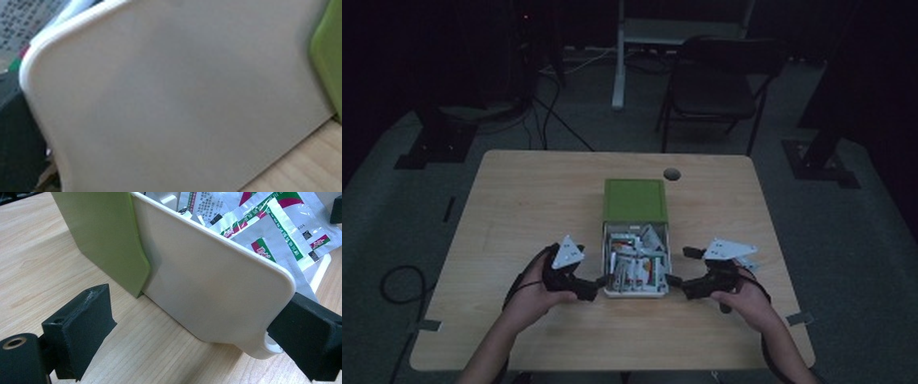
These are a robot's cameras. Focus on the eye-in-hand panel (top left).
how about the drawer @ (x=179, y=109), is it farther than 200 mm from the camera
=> No
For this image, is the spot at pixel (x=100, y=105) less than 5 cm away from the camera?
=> No
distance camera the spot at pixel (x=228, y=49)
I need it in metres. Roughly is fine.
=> About 0.10 m
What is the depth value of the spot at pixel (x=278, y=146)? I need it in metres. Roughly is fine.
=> About 0.17 m
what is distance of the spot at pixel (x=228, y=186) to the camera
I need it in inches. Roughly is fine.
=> About 7 in
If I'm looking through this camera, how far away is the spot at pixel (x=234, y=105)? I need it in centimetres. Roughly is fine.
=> About 12 cm
